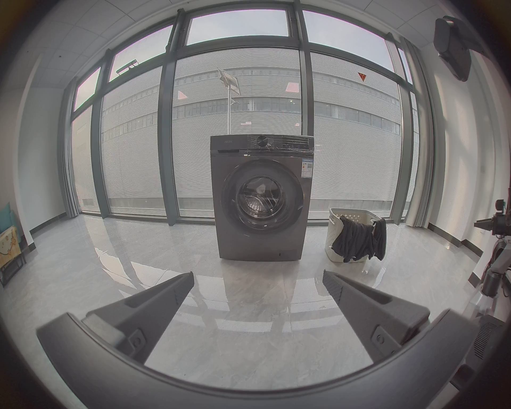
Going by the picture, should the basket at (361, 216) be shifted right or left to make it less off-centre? Left.
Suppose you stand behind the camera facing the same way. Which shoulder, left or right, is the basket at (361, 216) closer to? Right.
